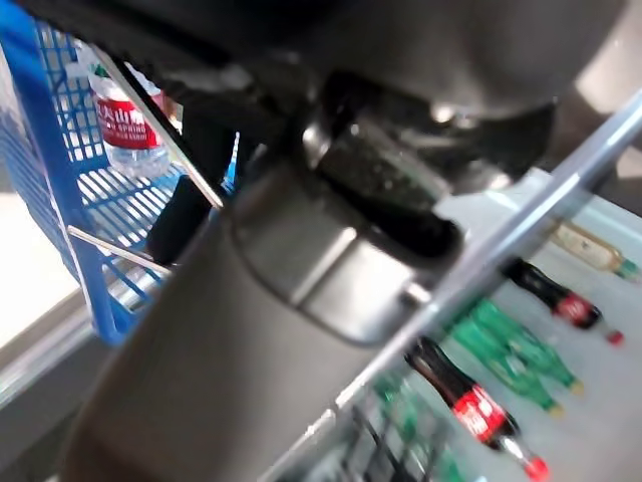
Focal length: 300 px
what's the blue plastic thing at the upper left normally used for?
holding and carrying items
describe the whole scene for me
A blurry, tilted view with dark grey gripper hardware across the middle. A blue plastic basket holding a clear bottle is at the upper left, and several drink bottles lie on a pale surface at the lower right, beyond a metallic edge.
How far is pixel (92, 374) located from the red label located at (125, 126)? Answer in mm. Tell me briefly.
I get 620 millimetres.
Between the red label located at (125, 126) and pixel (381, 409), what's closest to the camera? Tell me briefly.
The red label located at (125, 126) is closest.
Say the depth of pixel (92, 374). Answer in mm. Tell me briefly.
662 millimetres or so.
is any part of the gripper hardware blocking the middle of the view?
Yes, a dark grey piece of hardware covers much of the middle.
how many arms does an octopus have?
eight
